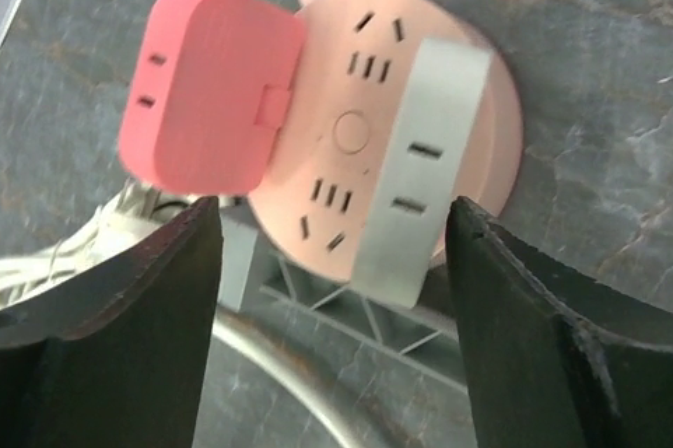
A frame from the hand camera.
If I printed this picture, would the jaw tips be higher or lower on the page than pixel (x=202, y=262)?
higher
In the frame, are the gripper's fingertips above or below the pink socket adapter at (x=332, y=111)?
below
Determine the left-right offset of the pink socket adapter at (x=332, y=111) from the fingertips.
1 mm left
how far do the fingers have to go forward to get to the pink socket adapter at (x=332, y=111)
around 58 mm
